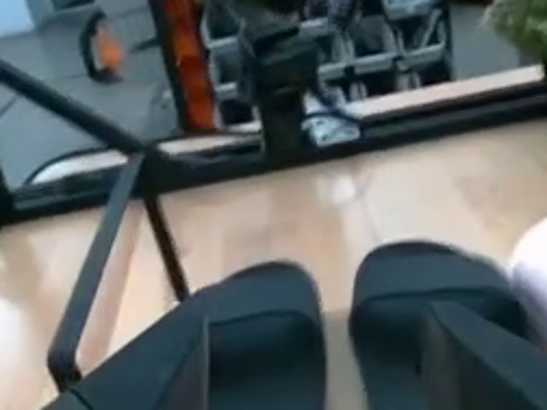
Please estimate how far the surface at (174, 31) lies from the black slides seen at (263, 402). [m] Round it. 2.60m.
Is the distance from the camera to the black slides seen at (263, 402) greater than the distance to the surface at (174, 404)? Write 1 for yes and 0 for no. 1
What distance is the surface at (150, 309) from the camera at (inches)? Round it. 25in.
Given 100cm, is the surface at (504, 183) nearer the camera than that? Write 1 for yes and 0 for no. 1
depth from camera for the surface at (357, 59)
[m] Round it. 2.47m.
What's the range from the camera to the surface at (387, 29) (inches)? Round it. 95in.
